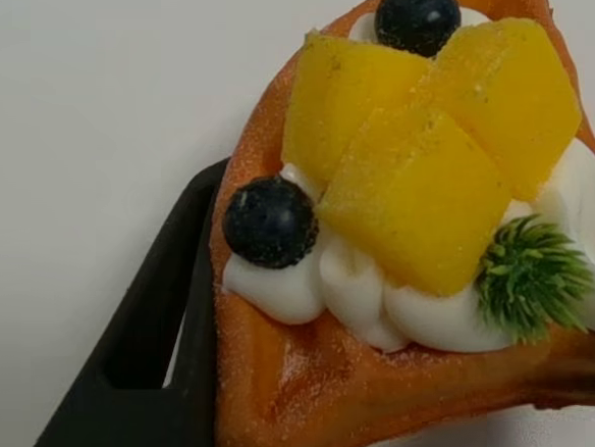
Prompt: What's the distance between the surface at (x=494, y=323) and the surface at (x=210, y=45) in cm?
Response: about 12.9 centimetres

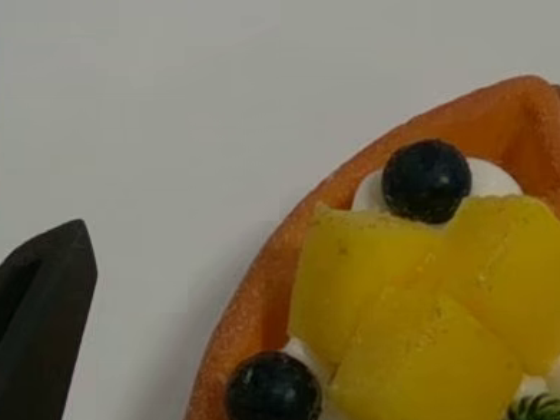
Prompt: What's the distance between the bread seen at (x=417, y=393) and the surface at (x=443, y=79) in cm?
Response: about 11.2 centimetres

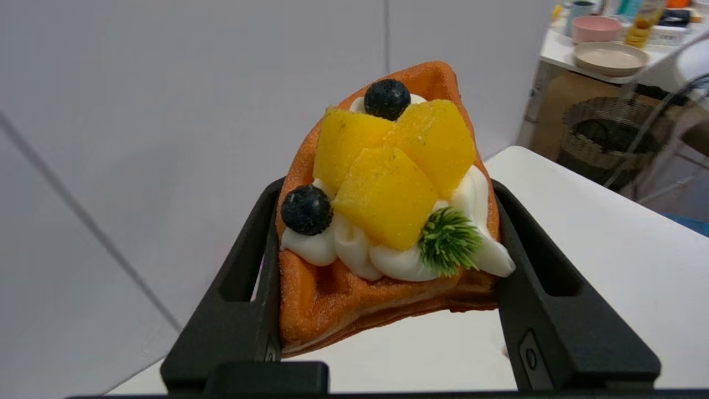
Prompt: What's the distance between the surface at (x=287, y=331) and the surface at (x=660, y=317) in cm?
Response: about 65.3 centimetres

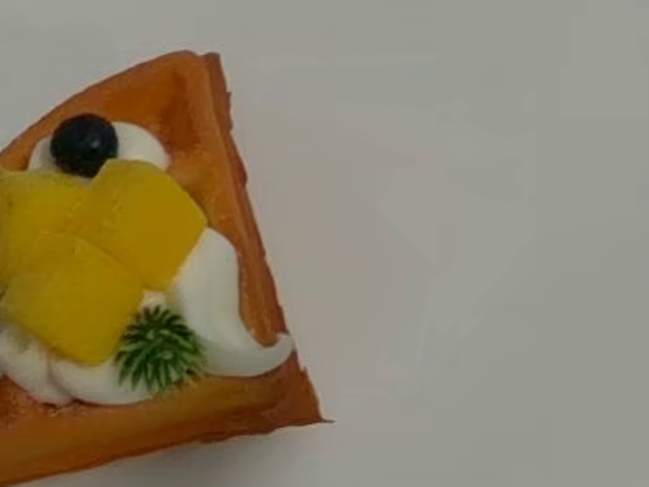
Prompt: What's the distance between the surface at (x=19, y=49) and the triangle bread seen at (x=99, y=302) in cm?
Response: about 11.1 centimetres

